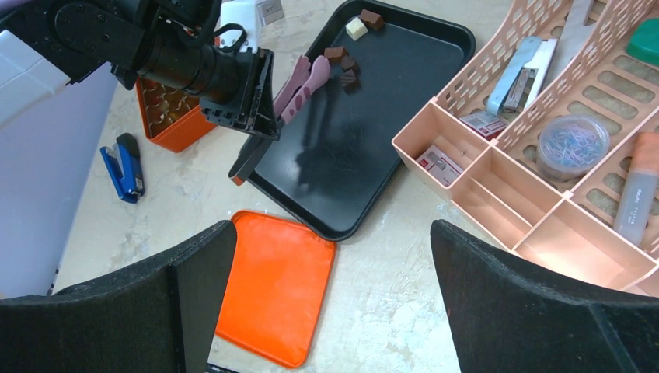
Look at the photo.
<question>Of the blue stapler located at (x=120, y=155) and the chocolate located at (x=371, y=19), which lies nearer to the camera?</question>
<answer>the chocolate</answer>
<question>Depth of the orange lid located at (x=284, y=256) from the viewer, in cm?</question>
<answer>48.6 cm</answer>
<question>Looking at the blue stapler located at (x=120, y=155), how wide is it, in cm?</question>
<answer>5.7 cm</answer>
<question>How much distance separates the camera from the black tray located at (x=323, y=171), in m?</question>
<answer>0.502 m</answer>
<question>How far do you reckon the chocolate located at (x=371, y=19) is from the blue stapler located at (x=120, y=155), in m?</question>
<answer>0.535 m</answer>
